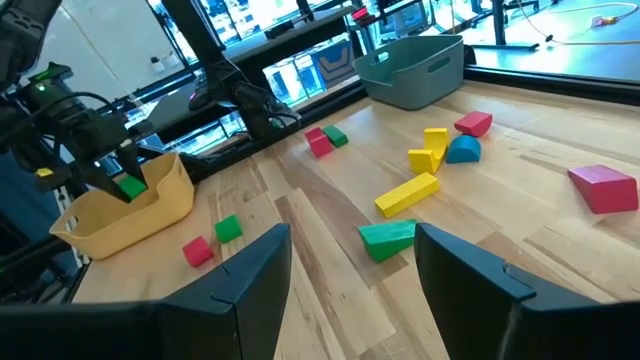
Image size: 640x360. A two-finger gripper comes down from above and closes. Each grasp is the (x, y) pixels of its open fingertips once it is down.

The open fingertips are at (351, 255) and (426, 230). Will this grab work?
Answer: Yes

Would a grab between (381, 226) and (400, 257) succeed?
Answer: Yes

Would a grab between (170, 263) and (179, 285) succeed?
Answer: No

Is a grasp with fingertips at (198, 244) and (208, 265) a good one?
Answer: Yes

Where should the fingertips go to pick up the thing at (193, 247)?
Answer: [[183, 267], [219, 243]]

